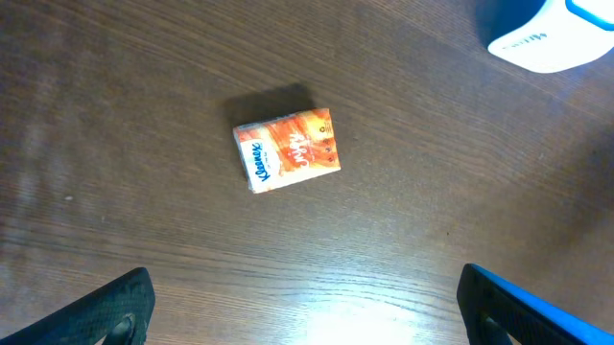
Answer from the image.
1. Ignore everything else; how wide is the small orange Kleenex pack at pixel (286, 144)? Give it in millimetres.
Around 51 millimetres, I'd say.
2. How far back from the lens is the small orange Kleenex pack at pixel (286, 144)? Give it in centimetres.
It's about 24.0 centimetres away.
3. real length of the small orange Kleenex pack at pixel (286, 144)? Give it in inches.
Somewhere around 2.9 inches.
